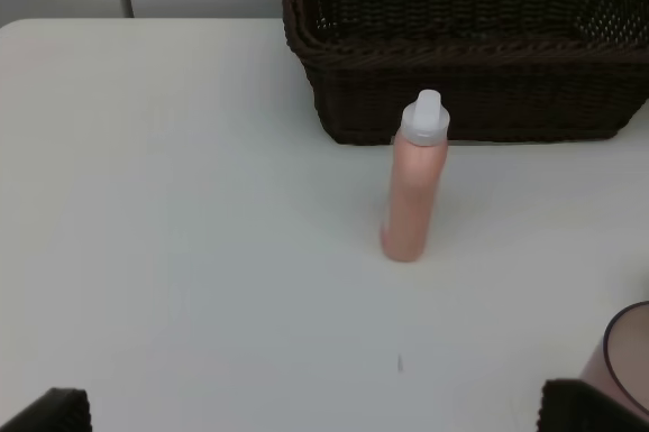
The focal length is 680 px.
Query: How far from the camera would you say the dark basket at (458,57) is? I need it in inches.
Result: 18.1 inches
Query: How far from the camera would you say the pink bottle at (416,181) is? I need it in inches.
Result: 16.1 inches
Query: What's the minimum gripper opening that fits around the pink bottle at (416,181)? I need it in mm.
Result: 28 millimetres
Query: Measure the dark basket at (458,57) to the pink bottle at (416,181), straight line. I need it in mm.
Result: 108 millimetres
